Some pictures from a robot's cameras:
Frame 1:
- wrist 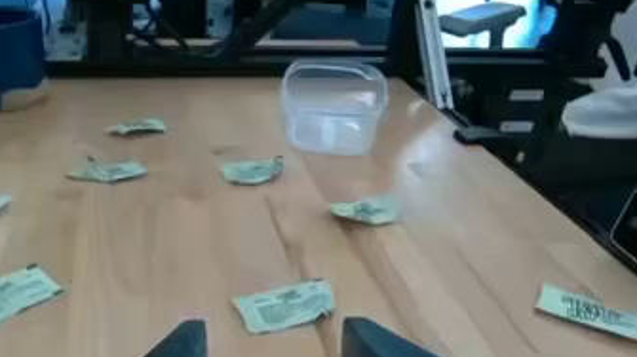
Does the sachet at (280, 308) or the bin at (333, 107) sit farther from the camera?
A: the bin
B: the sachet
A: the bin
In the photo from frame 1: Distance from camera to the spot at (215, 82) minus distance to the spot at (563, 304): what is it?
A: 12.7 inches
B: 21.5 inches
A: 12.7 inches
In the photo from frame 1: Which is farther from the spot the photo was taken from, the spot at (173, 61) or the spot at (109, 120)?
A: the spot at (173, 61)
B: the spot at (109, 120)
A: the spot at (173, 61)
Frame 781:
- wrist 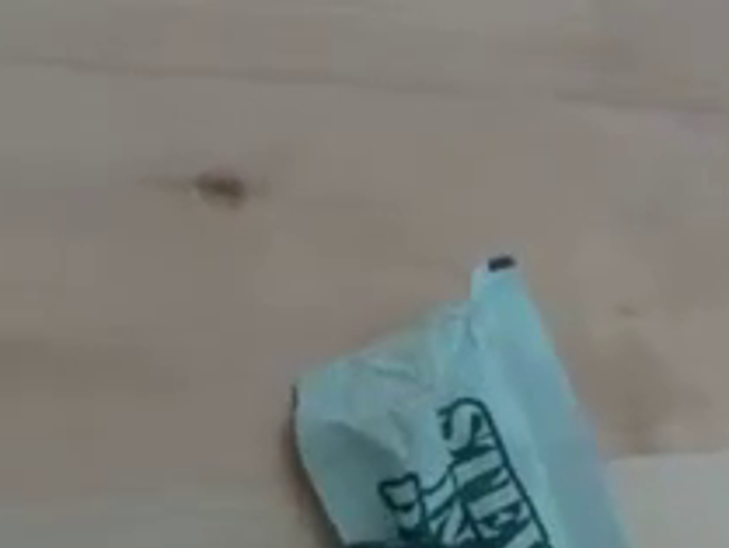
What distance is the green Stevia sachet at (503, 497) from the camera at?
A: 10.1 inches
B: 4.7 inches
B: 4.7 inches
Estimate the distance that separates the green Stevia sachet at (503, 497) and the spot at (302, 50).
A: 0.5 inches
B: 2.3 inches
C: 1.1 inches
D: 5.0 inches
B: 2.3 inches
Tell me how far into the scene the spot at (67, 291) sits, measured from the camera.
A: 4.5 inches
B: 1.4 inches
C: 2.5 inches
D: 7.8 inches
A: 4.5 inches
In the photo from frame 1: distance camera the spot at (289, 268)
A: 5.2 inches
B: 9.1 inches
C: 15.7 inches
C: 15.7 inches
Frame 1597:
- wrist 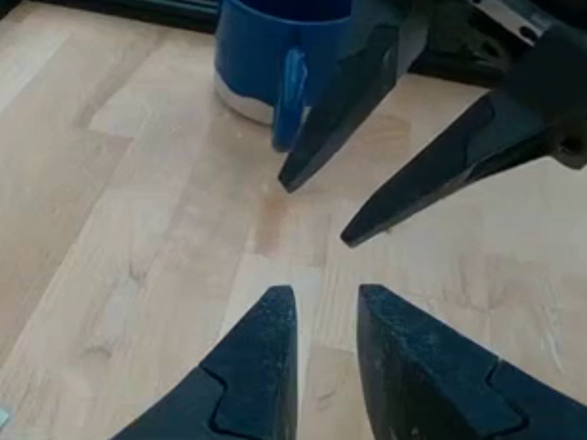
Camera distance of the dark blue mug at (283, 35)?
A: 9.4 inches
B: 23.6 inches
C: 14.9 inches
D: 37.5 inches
C: 14.9 inches
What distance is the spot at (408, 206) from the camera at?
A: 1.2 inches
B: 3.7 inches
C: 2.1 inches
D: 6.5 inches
D: 6.5 inches
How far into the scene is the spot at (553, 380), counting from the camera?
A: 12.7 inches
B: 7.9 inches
A: 12.7 inches
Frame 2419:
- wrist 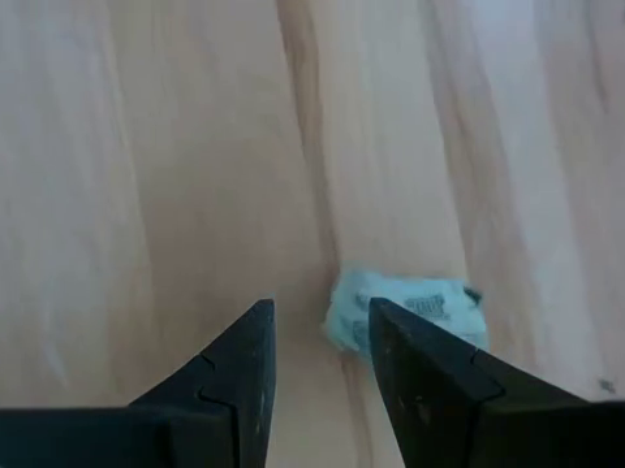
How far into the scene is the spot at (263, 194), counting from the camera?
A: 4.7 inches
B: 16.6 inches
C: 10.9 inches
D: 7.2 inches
A: 4.7 inches
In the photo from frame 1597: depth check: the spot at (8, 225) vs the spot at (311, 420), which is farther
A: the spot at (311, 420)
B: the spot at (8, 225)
B: the spot at (8, 225)
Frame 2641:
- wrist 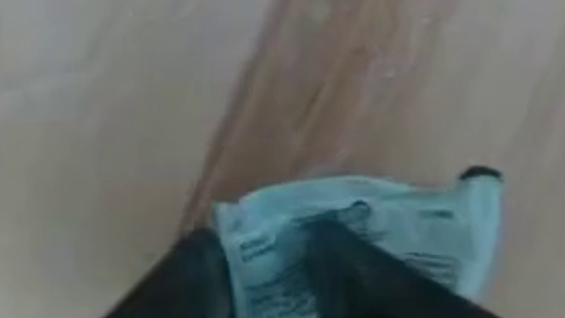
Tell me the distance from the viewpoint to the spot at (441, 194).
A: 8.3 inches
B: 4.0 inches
B: 4.0 inches
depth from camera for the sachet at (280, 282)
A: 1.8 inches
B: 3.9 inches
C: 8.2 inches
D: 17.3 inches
B: 3.9 inches
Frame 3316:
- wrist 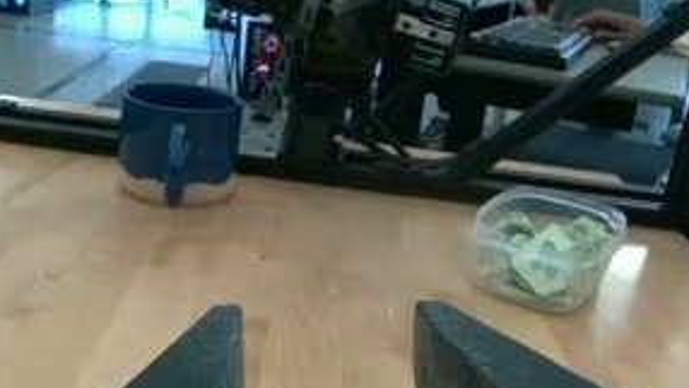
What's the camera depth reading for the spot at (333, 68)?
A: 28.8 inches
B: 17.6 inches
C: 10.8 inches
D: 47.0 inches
A: 28.8 inches
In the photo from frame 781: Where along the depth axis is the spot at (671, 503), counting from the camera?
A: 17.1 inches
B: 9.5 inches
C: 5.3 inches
C: 5.3 inches
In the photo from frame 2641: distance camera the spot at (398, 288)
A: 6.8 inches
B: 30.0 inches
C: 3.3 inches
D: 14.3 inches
C: 3.3 inches
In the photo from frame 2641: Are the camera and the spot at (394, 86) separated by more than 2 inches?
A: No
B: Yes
B: Yes
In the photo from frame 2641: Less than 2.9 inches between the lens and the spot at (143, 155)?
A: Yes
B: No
B: No
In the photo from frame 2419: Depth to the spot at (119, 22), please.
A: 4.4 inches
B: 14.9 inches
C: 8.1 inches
A: 4.4 inches
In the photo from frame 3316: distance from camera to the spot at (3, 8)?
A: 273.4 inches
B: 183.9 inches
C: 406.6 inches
B: 183.9 inches
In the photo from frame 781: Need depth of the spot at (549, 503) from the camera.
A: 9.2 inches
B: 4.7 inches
B: 4.7 inches
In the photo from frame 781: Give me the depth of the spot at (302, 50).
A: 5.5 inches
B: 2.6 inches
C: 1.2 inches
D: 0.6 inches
A: 5.5 inches
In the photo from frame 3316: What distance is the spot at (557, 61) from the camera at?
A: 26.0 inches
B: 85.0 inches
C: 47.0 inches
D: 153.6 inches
C: 47.0 inches
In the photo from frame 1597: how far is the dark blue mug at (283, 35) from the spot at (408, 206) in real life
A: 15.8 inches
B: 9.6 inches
B: 9.6 inches
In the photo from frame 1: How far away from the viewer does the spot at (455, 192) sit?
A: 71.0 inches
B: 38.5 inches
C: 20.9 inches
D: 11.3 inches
C: 20.9 inches
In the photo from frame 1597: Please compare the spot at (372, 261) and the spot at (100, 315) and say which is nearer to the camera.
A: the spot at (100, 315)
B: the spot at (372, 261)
A: the spot at (100, 315)
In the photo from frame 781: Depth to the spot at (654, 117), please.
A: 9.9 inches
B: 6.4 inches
B: 6.4 inches
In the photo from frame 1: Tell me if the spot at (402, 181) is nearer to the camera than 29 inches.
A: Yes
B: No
A: Yes
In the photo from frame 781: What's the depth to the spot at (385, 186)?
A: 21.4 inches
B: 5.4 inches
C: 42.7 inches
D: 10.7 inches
B: 5.4 inches
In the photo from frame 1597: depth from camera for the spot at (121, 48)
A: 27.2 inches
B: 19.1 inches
B: 19.1 inches
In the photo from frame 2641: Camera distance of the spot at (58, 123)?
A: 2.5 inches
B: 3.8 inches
B: 3.8 inches
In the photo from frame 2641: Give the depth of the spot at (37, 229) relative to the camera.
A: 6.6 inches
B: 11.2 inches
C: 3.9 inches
C: 3.9 inches
